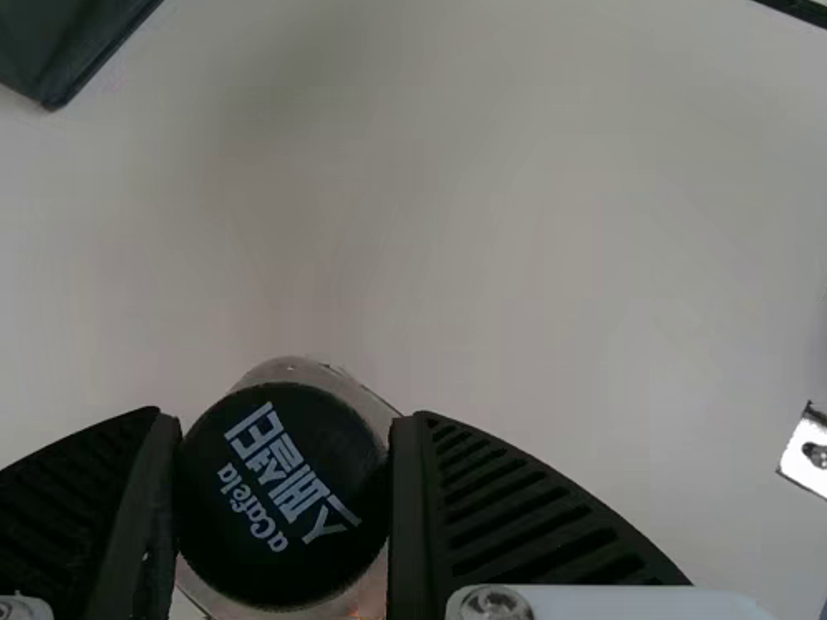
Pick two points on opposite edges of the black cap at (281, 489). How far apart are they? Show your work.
True size ~ 3.9 cm
Endpoints: (281, 383), (281, 607)
Size in pixels = 607 - 383 = 224 px
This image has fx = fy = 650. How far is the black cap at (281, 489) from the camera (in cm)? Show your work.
Distance = focal length * true size / size in pixels = 650 * 3.9 / 224 = 11.3 cm
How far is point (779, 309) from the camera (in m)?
0.319
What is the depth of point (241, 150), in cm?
35.5
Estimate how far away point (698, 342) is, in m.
0.315
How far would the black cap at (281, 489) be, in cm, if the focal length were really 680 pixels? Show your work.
Distance = focal length * true size / size in pixels = 680 * 3.9 / 224 = 11.8 cm
